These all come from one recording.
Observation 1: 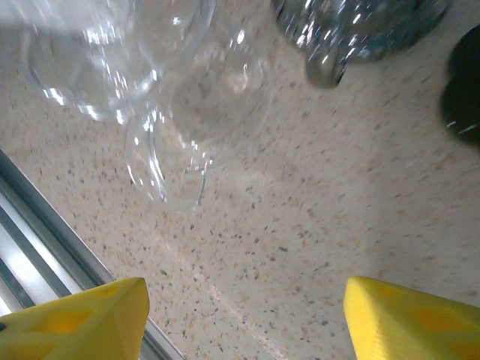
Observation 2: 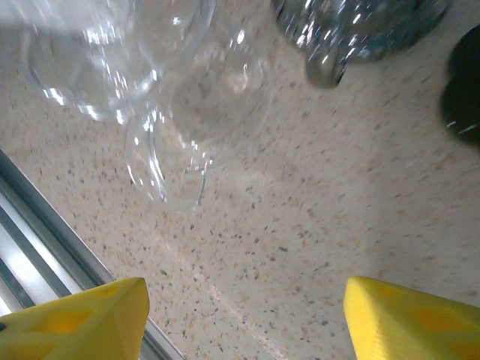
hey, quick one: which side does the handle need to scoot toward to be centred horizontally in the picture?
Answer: left
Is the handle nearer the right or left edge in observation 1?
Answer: right
